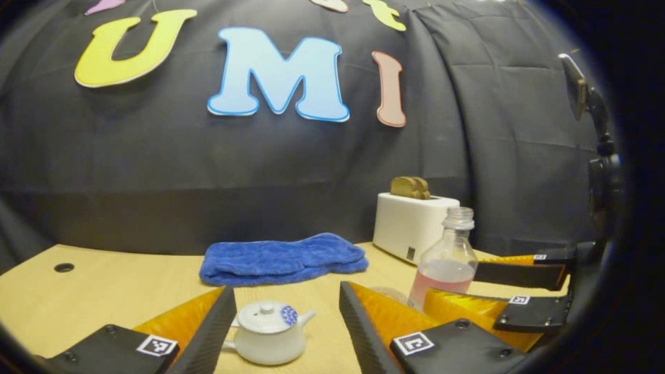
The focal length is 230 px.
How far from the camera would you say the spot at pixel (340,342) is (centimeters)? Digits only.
23.2
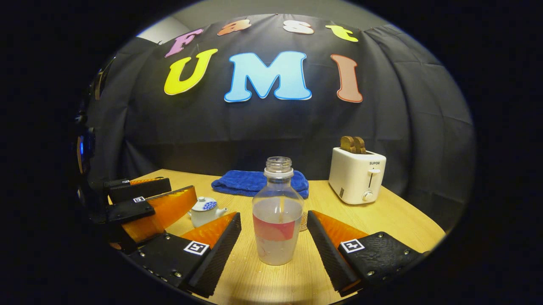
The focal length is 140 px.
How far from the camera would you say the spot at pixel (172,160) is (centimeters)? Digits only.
58.3
